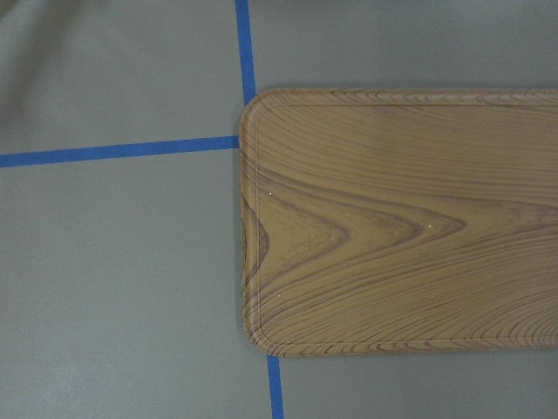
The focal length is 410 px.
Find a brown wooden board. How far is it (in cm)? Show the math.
Position in the image: (399, 209)
Endpoints: (398, 91), (398, 351)
Apparent size = 351 - 91 = 260 px
True size ≈ 21.1 cm
Distance from the camera = focal length · true size / apparent size = 410 · 21.1 / 260 = 33.3 cm
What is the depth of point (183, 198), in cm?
32.5
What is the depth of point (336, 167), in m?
0.317
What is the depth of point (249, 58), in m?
0.318
